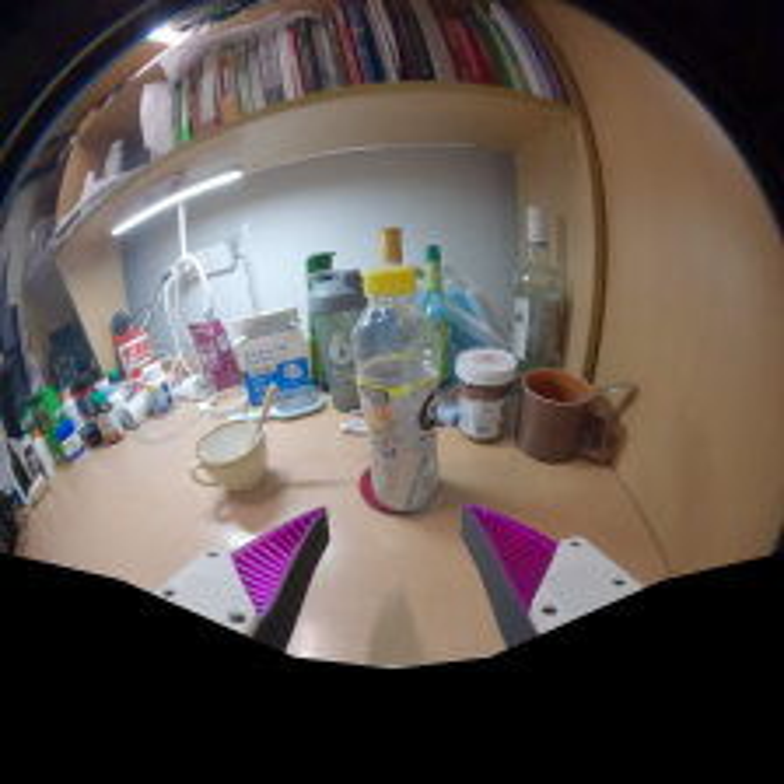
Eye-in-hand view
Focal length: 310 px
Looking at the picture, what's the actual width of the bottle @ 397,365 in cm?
about 6.4 cm
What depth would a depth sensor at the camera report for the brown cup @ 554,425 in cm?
about 33.7 cm
